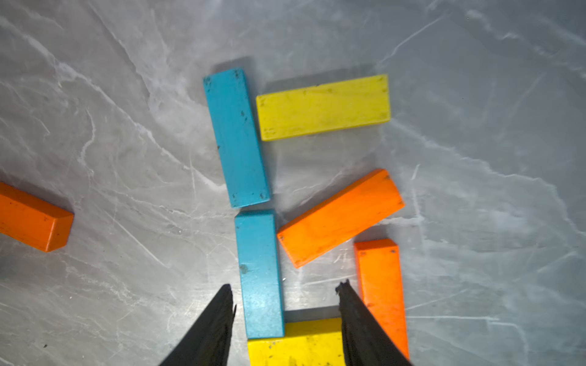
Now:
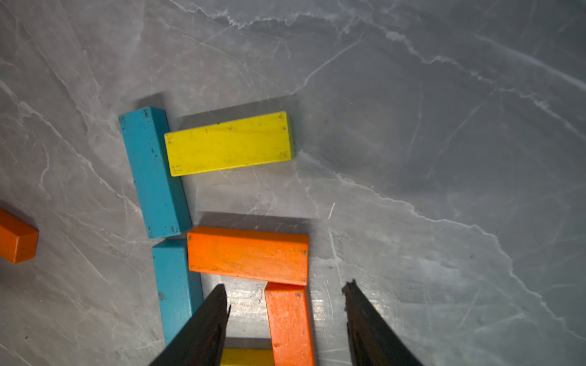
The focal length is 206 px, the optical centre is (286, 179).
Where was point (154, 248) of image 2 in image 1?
[238, 217]
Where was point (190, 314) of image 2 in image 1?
[277, 284]
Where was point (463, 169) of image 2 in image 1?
[528, 130]
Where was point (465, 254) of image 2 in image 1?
[529, 204]
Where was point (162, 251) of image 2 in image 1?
[248, 219]
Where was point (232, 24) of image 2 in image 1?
out of view
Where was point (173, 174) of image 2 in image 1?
[264, 137]
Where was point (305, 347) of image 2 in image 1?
[397, 303]
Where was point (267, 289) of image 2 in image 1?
[360, 249]
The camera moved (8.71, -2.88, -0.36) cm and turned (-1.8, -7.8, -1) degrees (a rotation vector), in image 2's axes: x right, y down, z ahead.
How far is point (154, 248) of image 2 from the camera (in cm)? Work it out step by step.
Match in image 1: (238, 217)
Lens distortion: small
Without the rotation = (238, 217) rotated by (1.8, 7.8, 1) degrees = (266, 209)
Parallax in x = 266 - 154 = 112 px
Pixels from centre = 266 - 286 = -20 px
Depth = (focal length * move right - pixels from centre * move ahead) / parallax = (206 * 8.71 - (-20) * (-0.36)) / 112 = (1794.26 - 7.2) / 112 = 1787.06 / 112 = 16.0 cm
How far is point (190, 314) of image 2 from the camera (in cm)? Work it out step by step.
Match in image 1: (277, 284)
Lens distortion: small, but non-square pixels can throw off triangulation
Depth by eye: about 16.0 cm
